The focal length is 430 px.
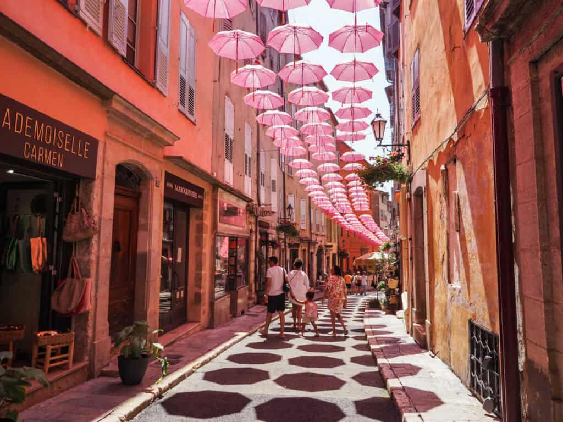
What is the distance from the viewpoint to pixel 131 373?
5383 mm

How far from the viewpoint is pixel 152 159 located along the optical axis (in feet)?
25.5

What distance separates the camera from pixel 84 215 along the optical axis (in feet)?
18.6

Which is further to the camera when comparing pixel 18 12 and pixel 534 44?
pixel 18 12

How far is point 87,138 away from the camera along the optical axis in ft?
18.8

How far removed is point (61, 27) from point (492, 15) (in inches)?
190

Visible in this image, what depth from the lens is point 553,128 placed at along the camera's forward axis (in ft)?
11.0

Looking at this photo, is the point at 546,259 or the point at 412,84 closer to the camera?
the point at 546,259

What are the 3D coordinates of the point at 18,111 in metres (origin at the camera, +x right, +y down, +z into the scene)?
(-2.73, -1.03, 4.45)

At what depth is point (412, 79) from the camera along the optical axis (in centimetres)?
971

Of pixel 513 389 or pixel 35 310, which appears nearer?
pixel 513 389

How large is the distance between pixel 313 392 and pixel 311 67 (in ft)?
21.5

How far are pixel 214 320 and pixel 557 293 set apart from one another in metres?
8.72

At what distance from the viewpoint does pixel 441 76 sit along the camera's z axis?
6.86 metres

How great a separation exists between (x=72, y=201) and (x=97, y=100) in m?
1.46

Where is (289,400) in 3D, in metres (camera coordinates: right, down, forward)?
(0.10, 2.30, 5.22)

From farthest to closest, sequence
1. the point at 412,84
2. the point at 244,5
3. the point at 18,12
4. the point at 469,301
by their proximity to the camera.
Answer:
1. the point at 412,84
2. the point at 244,5
3. the point at 469,301
4. the point at 18,12

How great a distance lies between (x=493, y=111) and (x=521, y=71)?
0.45 m

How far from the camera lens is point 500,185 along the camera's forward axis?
4039 mm

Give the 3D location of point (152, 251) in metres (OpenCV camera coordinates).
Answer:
(-2.34, 0.74, 7.79)

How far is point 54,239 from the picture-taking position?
18.6ft

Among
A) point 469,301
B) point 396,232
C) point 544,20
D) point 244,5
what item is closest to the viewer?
point 544,20

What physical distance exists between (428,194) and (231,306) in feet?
24.7
